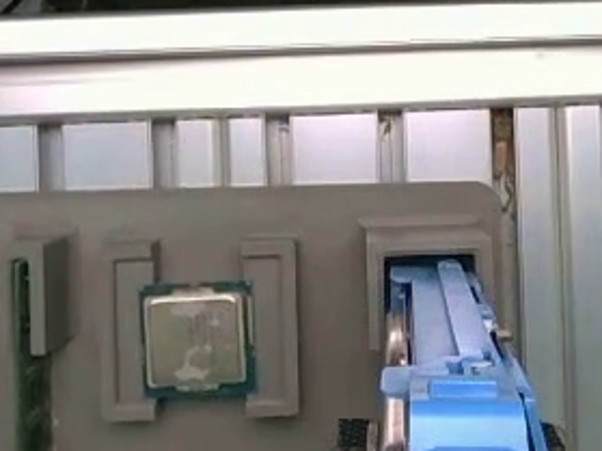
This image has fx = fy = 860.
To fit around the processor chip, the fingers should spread four centimetres.
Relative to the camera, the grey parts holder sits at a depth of twenty-nine centimetres.
